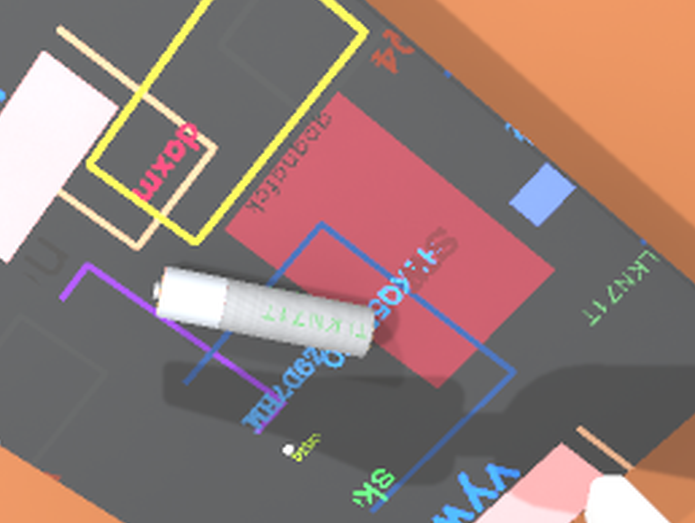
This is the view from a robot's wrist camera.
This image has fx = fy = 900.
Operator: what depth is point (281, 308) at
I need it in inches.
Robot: Around 7.1in.
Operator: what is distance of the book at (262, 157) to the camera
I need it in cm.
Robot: Around 17.9cm.
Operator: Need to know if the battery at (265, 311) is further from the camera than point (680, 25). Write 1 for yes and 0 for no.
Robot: 0
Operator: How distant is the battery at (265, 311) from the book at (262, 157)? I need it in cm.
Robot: I get 3.0cm.
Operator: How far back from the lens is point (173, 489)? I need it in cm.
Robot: It's 20.3cm away.
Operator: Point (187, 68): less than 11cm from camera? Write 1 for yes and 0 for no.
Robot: 0
